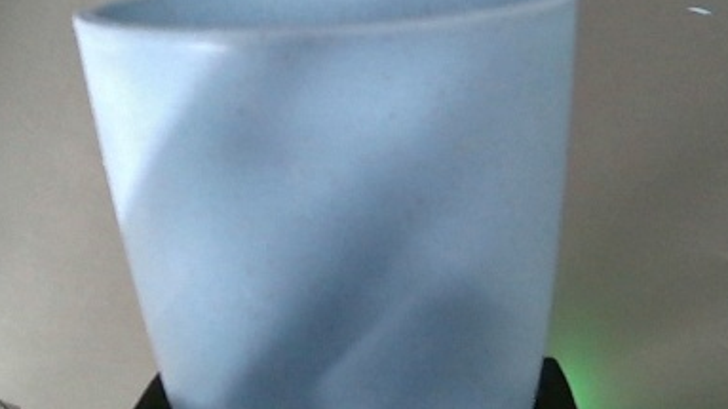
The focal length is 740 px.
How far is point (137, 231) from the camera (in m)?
0.104
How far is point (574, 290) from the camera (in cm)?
74.9
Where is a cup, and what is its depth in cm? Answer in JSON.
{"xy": [335, 147], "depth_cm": 8.6}
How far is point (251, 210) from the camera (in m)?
0.091
